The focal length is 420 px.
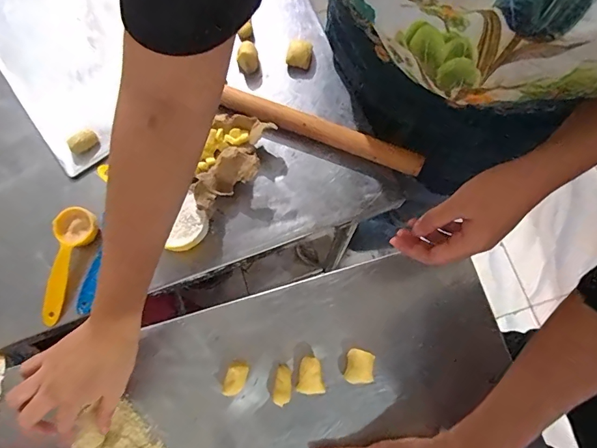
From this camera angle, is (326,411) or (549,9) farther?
(326,411)

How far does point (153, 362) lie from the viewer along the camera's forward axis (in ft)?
1.571

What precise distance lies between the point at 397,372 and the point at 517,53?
0.364 m

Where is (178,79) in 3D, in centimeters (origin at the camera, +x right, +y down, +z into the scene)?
(-9.5, -11.3, 32.5)

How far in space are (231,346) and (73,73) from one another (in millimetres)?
442

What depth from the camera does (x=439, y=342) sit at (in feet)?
1.641

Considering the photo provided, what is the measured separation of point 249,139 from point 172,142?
0.670ft

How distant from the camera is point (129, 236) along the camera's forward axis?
0.364 meters

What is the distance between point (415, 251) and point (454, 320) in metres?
0.149

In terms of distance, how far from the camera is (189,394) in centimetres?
47.4

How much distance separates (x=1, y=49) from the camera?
1.960 feet

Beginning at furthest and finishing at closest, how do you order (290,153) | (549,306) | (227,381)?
(549,306) > (290,153) > (227,381)

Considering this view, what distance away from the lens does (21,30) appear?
0.608 meters

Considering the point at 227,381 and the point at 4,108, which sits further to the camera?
the point at 4,108

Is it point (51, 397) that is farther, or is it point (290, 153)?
point (290, 153)

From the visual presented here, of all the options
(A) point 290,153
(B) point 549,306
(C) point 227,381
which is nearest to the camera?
(C) point 227,381

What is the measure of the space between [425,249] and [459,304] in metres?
0.144

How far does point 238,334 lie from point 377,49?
0.356 meters

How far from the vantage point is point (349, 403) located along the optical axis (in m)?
0.476

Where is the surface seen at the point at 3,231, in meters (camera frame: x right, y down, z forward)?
(-0.371, 0.010, 0.510)

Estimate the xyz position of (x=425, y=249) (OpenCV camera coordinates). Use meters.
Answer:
(0.124, 0.025, 0.410)

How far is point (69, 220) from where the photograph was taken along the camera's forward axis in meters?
0.502

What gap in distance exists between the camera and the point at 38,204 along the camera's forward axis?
0.530 m
